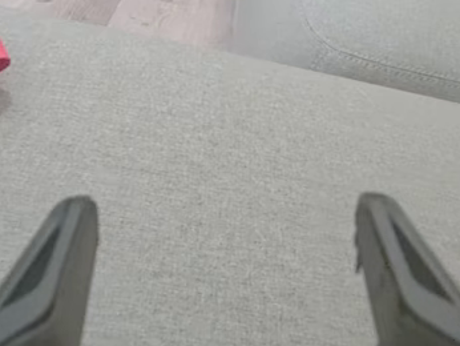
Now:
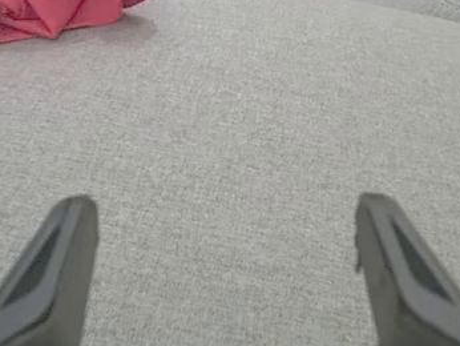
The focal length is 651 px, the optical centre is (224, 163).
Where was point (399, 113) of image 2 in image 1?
[246, 188]
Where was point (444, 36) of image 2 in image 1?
[309, 96]
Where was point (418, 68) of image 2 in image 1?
[274, 136]
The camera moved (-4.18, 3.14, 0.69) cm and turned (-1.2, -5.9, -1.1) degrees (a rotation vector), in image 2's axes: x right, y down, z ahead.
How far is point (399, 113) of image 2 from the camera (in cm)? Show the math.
Match in image 1: (246, 188)
Lens distortion: small
With the camera's turn undone = (246, 188) rotated by (1.2, 5.9, 1.1) degrees = (313, 176)
Parallax in x = 313 - 399 = -86 px
Pixels from centre = 313 - 224 = 89 px
Depth = (focal length · move right - pixels from centre · move ahead) / parallax = (651 · (-4.18) - 89 · 0.69) / (-86) = (-2721.18 - 61.41) / (-86) = -2782.59 / (-86) = 32.4 cm
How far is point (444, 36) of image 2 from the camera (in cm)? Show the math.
Match in image 1: (309, 96)
Lens distortion: small
With the camera's turn undone = (309, 96) rotated by (1.2, 5.9, 1.1) degrees = (380, 83)
Parallax in x = 380 - 444 = -64 px
Pixels from centre = 380 - 224 = 156 px
Depth = (focal length · move right - pixels from centre · move ahead) / parallax = (651 · (-4.18) - 156 · 0.69) / (-64) = (-2721.18 - 107.64) / (-64) = -2828.82 / (-64) = 44.2 cm
